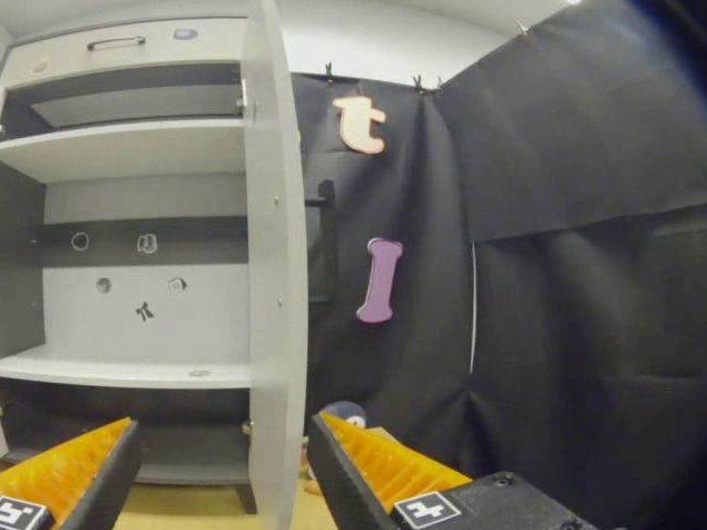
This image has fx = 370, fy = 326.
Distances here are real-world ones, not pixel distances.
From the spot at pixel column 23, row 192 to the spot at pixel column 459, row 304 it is 134.9 cm.
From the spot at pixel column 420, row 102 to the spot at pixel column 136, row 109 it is 107.0 cm.
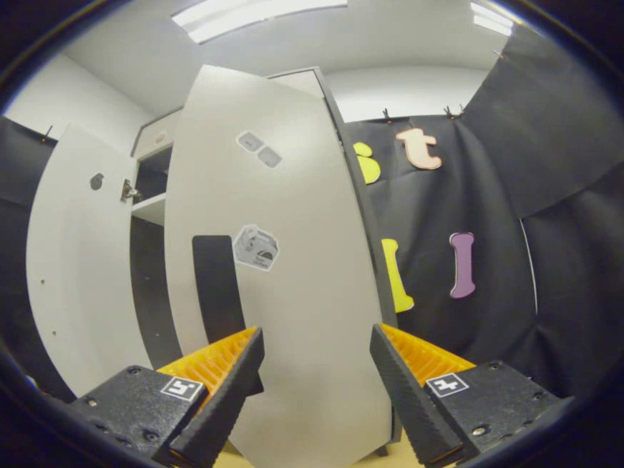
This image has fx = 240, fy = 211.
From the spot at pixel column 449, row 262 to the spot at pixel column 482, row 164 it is 56.8 cm.
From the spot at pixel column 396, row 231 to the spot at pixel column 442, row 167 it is 42.1 cm.
